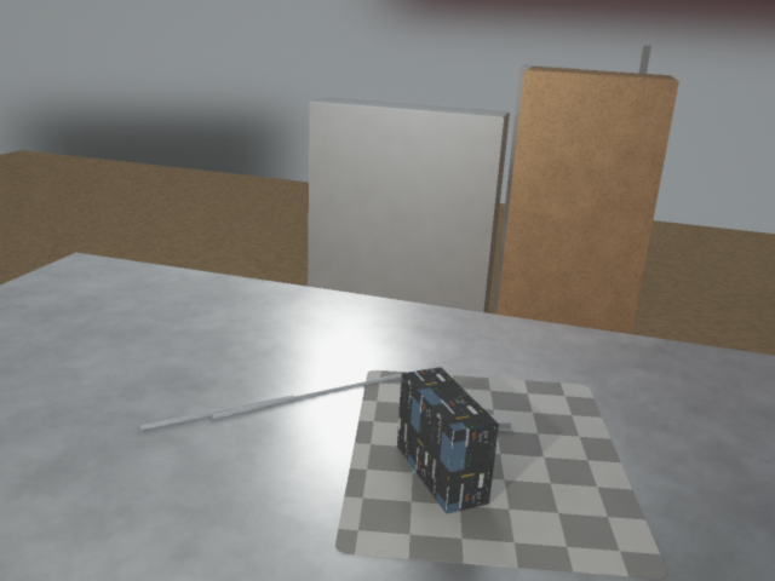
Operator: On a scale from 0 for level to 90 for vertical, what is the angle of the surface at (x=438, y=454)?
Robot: 90°.
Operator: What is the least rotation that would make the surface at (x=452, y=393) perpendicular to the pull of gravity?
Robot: 0°.
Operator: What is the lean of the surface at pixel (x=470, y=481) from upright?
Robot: 0°.
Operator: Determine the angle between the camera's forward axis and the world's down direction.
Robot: 69°.
